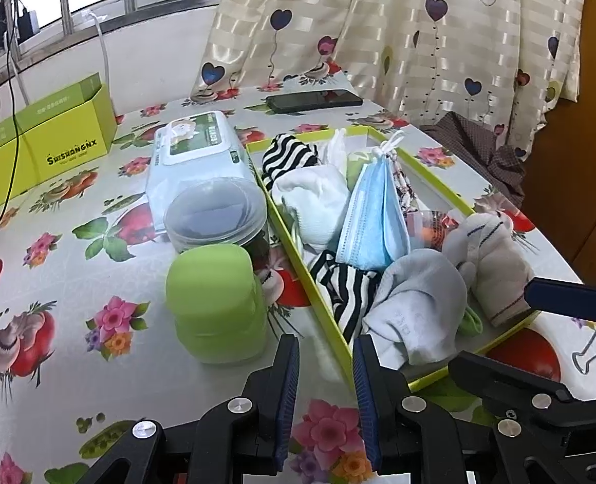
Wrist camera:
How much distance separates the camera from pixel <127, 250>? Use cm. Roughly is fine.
26 centimeters

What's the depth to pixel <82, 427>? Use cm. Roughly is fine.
14 centimeters

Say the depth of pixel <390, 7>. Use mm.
525 millimeters

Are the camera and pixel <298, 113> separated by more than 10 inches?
yes

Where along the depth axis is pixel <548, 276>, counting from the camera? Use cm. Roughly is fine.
23 centimeters

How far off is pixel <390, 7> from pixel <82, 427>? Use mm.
810 millimeters

